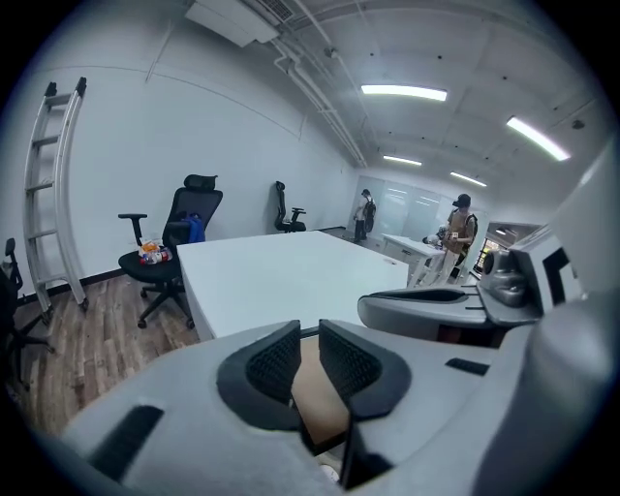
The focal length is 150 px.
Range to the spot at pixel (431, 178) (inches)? 154.7 inches
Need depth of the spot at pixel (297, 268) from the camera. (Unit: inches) 17.0 inches
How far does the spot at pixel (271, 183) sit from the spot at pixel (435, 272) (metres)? 3.015 metres
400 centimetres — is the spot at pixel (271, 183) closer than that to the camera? Yes
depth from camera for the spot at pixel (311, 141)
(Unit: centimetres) 285.8 centimetres
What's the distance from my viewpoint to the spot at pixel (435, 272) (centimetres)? 175.3 centimetres
